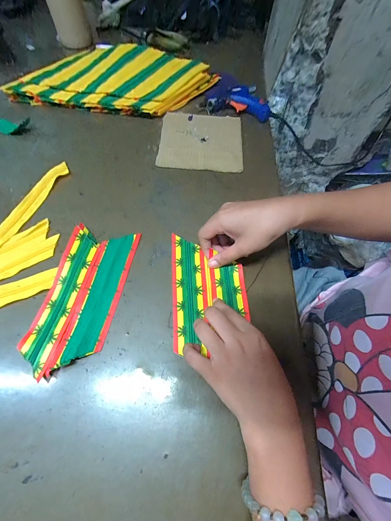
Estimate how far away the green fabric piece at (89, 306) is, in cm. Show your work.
Opposite edges: (140, 234), (45, 375)
Actual span ≈ 21.9 cm
Apparent span = √((140 − 45)² + (375 − 234)²) = 170 px
Focal length ≈ 220 px
Depth = focal length × actual span / apparent span = 220 × 21.9 / 170 = 28.3 cm
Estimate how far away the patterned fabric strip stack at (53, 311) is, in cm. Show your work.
Opposite edges: (87, 229), (29, 363)
Actual span ≈ 18.7 cm
Apparent span = √((87 − 29)² + (363 − 229)²) = 146 px
Depth = focal length × actual span / apparent span = 220 × 18.7 / 146 = 28.2 cm
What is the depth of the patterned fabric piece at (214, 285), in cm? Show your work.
Opposite edges: (178, 236), (180, 355)
Actual span ≈ 16.2 cm
Apparent span = √((180 − 178)² + (355 − 236)²) = 119 px
Depth = focal length × actual span / apparent span = 220 × 16.2 / 119 = 29.9 cm
